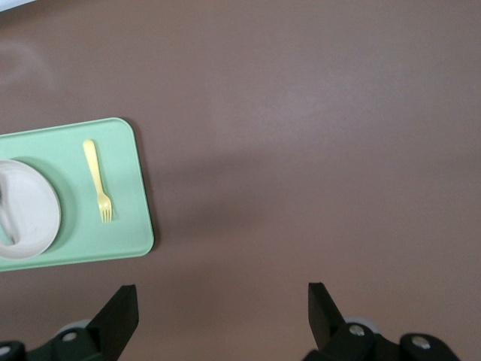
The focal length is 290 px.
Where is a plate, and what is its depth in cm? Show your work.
Location: (30, 213)
Opposite edges: (30, 166), (30, 257)
Size in the image = 257 - 166 = 91 px
Physical size ≈ 18.4 cm
Distance = focal length · physical size / size in the image = 290 · 18.4 / 91 = 58.6 cm
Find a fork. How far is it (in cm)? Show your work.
Location: (98, 180)
Opposite edges: (88, 139), (109, 221)
Size in the image = √((109 - 88)² + (221 - 139)²) = 85 px
Physical size ≈ 16.1 cm
Distance = focal length · physical size / size in the image = 290 · 16.1 / 85 = 54.9 cm
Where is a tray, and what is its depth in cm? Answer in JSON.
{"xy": [132, 225], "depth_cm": 56.3}
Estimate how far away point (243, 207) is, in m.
0.546
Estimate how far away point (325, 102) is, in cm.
50.4
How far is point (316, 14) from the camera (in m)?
0.482
